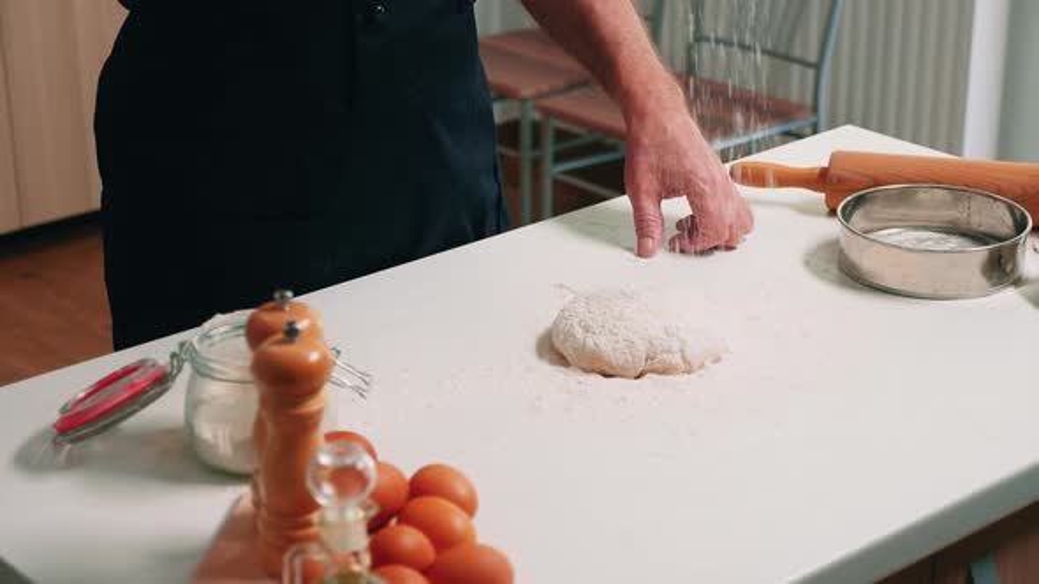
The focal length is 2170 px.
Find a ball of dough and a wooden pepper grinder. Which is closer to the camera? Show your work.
Ball of dough: at (631, 336), depth ≈ 184.9 cm
Wooden pepper grinder: at (289, 438), depth ≈ 150.0 cm
Comparison: 150.0 < 184.9
Closer: wooden pepper grinder
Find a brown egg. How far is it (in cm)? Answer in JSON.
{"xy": [439, 521], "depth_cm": 151.2}
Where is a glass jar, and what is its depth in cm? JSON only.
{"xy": [226, 396], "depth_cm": 165.6}
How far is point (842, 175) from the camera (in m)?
2.19
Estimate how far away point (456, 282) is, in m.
2.05
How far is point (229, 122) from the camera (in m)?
2.17
